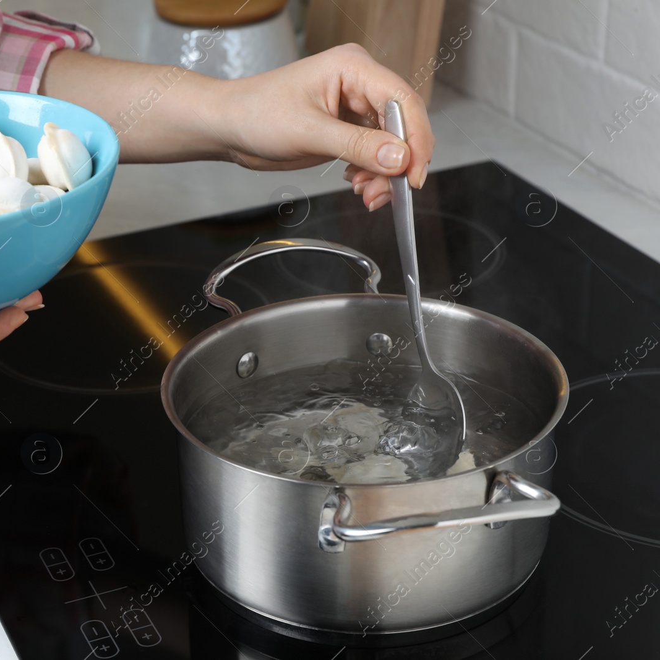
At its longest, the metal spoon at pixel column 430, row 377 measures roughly 197 mm.
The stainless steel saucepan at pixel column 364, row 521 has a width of 198 mm.
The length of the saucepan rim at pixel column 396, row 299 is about 210 mm.
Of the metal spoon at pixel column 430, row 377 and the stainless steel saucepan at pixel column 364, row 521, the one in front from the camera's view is the stainless steel saucepan.
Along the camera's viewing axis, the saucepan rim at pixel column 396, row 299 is 778 mm out.
